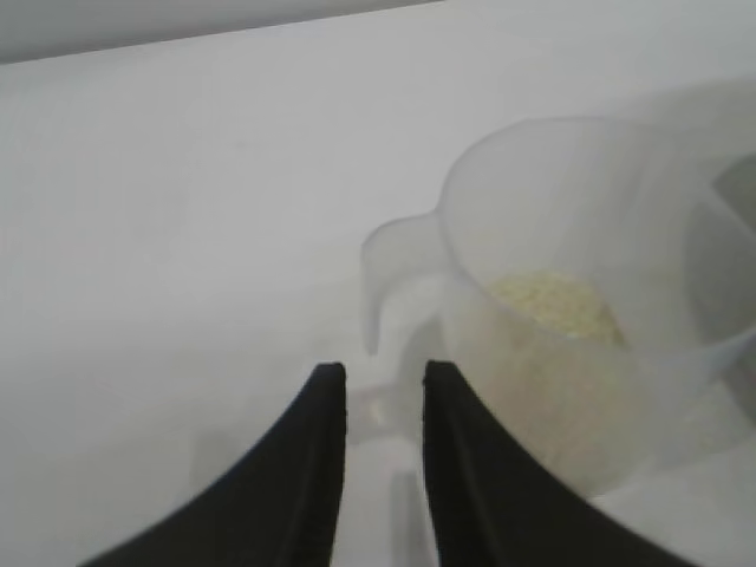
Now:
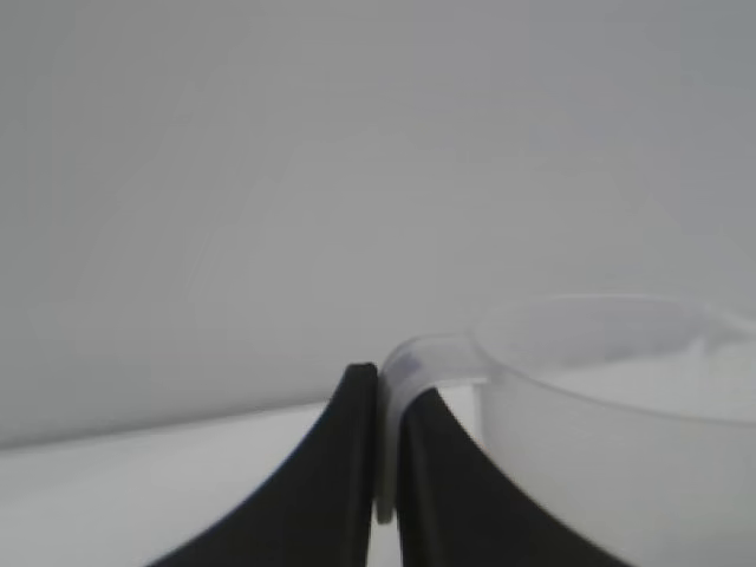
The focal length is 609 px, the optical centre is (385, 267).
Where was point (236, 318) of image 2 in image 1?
out of view
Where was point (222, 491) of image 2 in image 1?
[214, 84]
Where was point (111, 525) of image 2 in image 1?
[105, 108]
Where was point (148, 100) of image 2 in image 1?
out of view
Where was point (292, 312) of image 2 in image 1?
out of view
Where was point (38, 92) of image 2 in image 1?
out of view
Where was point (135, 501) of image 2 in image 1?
[124, 92]
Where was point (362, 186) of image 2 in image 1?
out of view
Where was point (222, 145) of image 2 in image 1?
out of view
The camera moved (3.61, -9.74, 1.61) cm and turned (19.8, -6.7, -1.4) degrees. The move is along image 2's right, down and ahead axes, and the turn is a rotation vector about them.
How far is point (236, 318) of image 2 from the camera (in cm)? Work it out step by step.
Match in image 1: out of view, so can't triangulate
Estimated depth ≈ 36.2 cm
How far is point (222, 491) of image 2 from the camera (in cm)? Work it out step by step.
Match in image 1: (214, 84)
Lens distortion: small
With the camera's turn undone = (214, 84) rotated by (-19.8, 6.7, 1.4) degrees = (296, 299)
Disparity in y = 299 - 491 = -192 px
Pixels from centre = 299 - 267 = 32 px
Depth = (focal length * move down - pixels from centre * move ahead) / disparity = (609 * (-9.74) - 32 * 1.61) / (-192) = (-5931.66 - 51.52) / (-192) = -5983.18 / (-192) = 31.2 cm
